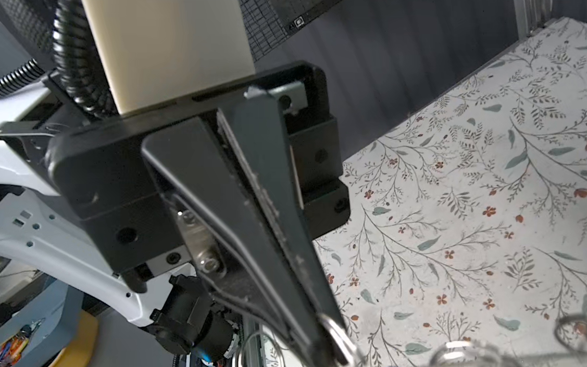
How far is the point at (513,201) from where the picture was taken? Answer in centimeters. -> 43.7cm.
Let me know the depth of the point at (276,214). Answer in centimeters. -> 9.6cm.
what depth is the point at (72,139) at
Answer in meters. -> 0.122m.
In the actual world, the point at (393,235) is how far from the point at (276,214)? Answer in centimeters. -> 45.5cm.
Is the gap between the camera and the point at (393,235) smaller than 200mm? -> No.
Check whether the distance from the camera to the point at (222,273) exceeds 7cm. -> Yes.
